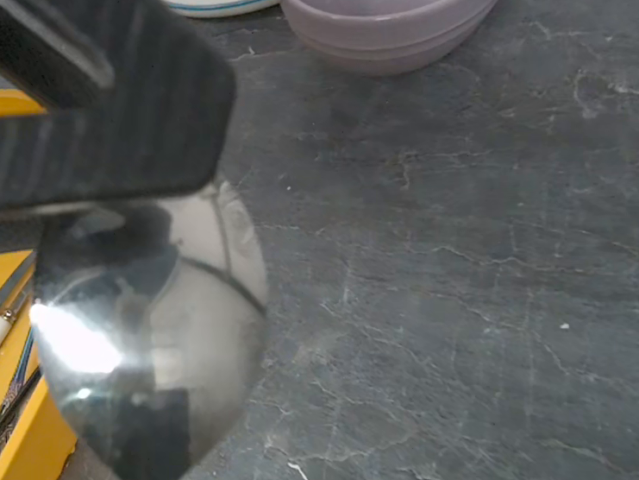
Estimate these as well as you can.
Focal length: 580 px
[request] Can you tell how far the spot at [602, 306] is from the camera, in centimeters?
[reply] Around 28.7 cm.
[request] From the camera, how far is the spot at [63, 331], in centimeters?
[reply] Around 7.7 cm.
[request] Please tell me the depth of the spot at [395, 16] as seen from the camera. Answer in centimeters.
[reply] Around 29.2 cm.
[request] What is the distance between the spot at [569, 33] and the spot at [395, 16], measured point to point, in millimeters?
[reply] Around 114 mm.
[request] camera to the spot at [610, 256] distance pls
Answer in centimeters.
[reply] Around 29.8 cm.
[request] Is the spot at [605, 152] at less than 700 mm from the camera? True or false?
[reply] True.
